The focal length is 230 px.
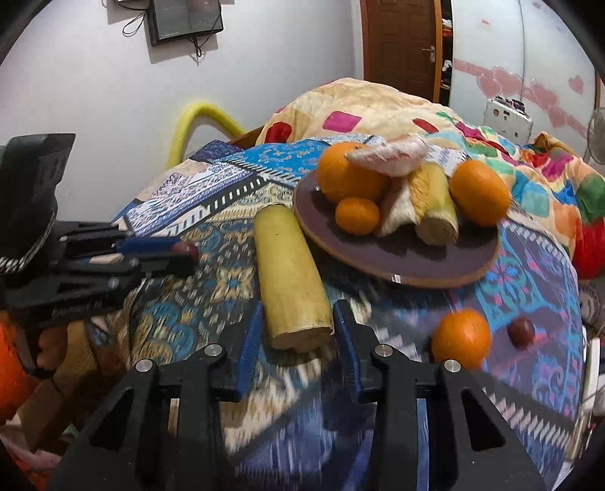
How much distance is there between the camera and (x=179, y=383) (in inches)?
2.45

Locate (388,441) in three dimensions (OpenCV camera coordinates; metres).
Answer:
(0.023, 0.046, 0.039)

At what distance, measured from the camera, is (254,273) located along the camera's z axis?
0.550 ft

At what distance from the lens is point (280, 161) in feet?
1.000

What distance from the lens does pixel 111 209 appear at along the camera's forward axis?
2.906 ft

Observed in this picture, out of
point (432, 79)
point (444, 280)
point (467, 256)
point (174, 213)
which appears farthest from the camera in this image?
point (432, 79)

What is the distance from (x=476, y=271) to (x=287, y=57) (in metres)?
1.876

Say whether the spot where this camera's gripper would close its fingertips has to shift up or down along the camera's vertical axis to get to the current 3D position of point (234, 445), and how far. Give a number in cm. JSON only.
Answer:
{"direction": "down", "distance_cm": 5.6}

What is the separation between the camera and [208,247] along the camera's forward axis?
0.192m

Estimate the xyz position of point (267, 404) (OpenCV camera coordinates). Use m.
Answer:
(-0.014, 0.077, 0.098)

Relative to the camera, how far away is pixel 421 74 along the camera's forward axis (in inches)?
64.01

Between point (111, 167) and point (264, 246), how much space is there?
1.143 m

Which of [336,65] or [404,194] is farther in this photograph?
[336,65]

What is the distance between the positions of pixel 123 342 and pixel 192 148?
1.277 metres

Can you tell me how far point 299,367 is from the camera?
0.115 m

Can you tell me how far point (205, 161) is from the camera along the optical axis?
53.7 centimetres

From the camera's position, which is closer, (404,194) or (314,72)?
(404,194)

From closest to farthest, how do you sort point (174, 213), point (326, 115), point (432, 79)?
point (174, 213), point (326, 115), point (432, 79)

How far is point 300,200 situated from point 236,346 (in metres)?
0.145

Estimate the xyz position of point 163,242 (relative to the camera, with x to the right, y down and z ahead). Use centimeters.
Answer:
(-10.8, -0.7, 17.0)

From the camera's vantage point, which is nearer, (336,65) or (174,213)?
(174,213)

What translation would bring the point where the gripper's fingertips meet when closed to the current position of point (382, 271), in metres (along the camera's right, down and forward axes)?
(0.050, -0.024, 0.001)

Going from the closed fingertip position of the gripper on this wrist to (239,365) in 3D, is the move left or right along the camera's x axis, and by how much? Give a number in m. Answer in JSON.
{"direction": "left", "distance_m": 0.020}

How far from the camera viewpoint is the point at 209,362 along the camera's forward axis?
0.069 m

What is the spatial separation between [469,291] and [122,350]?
255 mm

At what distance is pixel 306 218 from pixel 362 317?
8.7cm

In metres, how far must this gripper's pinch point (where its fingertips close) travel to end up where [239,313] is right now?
0.039
